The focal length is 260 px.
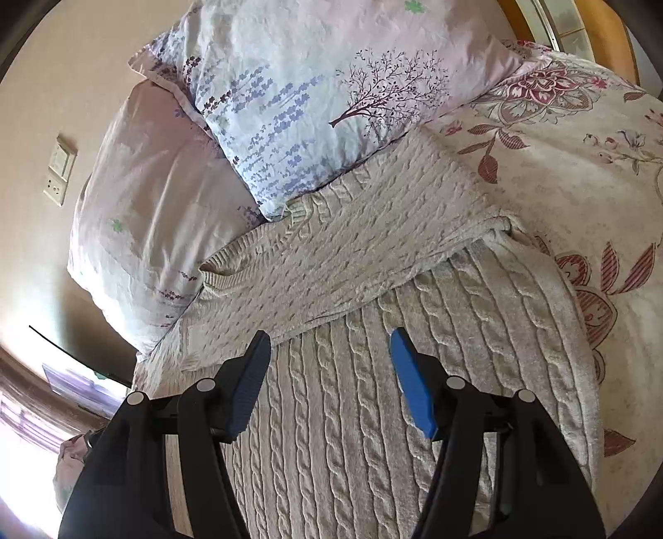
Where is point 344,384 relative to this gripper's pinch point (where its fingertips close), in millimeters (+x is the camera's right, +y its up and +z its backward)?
(7, -35, -20)

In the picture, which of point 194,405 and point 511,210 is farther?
point 511,210

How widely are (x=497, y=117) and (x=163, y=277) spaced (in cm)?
50.2

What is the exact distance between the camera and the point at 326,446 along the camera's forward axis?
129 millimetres

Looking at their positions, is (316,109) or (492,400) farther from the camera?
(316,109)

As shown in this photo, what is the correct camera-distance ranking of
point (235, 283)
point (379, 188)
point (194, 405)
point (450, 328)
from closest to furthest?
1. point (194, 405)
2. point (450, 328)
3. point (379, 188)
4. point (235, 283)

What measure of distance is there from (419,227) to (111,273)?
1.574 feet

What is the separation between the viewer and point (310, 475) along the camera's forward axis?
12.2cm

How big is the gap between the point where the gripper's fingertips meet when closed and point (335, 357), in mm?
43

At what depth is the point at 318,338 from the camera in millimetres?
185

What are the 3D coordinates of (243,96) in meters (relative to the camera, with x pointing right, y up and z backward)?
(-0.103, 0.204, -0.238)

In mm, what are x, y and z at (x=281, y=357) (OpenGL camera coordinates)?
(-41, -73, -200)

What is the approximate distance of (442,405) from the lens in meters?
0.067

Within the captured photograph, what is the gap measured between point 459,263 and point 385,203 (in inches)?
3.65

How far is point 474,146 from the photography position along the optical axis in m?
0.185

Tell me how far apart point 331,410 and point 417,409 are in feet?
0.277

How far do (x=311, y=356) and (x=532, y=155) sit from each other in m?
0.233

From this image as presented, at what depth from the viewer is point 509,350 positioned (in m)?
0.095

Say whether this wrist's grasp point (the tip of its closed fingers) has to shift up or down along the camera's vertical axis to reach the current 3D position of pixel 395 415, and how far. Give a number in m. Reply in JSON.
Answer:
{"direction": "down", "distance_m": 0.041}

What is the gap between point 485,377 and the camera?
0.319 ft

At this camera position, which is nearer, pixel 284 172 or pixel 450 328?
pixel 450 328

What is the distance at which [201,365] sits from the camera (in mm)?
286

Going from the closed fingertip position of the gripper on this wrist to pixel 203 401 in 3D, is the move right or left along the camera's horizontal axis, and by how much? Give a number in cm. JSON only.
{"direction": "left", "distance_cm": 4.0}

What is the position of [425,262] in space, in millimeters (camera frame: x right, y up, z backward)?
(60, 5, -154)

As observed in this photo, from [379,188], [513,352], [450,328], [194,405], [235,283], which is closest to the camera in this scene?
[194,405]

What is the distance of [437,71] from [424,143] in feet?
0.306

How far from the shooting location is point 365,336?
160 millimetres
